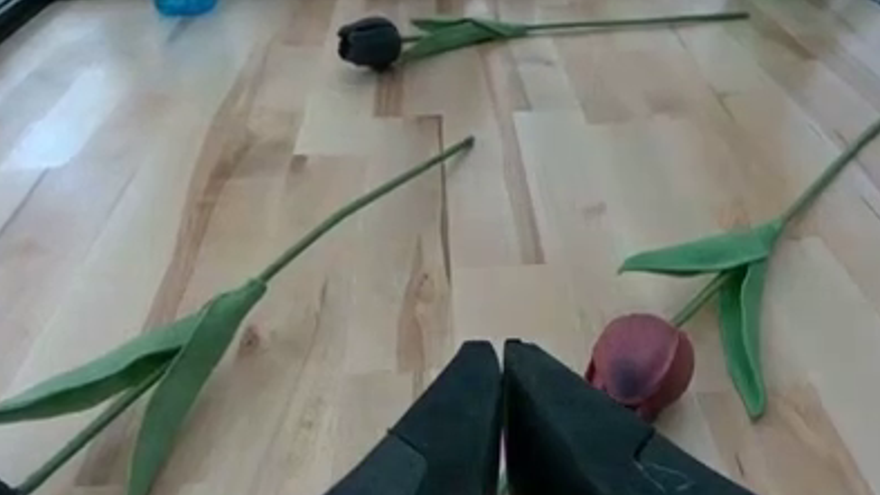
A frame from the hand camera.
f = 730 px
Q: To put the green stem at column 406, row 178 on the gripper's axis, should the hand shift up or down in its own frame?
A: down
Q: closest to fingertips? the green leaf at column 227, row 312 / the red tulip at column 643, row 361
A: the red tulip
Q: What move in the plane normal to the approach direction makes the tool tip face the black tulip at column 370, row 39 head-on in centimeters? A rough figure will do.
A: 6 centimetres left / 2 centimetres up
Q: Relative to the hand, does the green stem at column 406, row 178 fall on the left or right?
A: left
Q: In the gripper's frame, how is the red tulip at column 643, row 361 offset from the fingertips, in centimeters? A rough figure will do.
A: 6 centimetres right / 6 centimetres down / 12 centimetres forward
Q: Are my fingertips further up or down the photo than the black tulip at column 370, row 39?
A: down
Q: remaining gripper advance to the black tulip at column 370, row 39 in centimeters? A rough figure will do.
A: approx. 42 centimetres
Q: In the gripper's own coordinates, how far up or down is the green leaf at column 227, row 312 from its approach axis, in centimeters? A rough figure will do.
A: 6 centimetres down
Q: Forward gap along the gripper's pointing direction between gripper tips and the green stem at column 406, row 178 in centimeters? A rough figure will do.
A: approx. 29 centimetres
